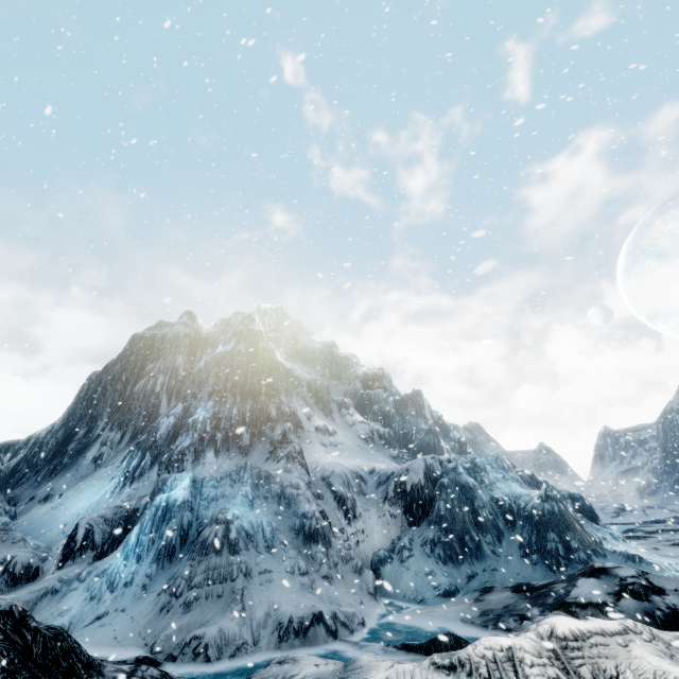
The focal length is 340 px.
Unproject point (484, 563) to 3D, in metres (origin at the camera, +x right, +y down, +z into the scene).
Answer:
(5.34, 8.28, 12.52)

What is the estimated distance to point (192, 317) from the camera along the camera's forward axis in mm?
42688

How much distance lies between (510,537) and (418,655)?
27.1 ft

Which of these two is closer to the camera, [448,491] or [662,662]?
[662,662]

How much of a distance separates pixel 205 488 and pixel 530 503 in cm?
1328

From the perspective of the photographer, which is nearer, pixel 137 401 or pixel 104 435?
pixel 104 435

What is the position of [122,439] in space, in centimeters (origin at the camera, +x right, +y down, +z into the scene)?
(-1810, 837, 2833)

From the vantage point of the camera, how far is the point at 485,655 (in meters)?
3.34

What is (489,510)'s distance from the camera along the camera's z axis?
14414 millimetres

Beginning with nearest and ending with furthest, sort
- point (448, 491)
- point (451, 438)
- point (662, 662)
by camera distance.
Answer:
point (662, 662)
point (448, 491)
point (451, 438)

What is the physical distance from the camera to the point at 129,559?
1070 centimetres

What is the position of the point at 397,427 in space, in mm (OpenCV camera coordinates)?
(5690, 8613, 33406)

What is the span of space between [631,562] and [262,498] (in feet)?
42.6

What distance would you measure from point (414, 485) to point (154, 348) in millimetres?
31405

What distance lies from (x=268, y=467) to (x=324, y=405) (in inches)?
587

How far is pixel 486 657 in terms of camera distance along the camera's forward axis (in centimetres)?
332

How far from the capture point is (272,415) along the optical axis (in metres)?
24.3

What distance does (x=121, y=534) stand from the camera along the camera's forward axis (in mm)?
12586

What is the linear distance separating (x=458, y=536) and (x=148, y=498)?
1242cm

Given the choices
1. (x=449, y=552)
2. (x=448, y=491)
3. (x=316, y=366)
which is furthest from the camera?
(x=316, y=366)

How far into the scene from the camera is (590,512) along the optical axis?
1600 cm

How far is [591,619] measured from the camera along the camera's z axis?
3791mm

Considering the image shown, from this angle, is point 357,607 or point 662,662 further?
point 357,607
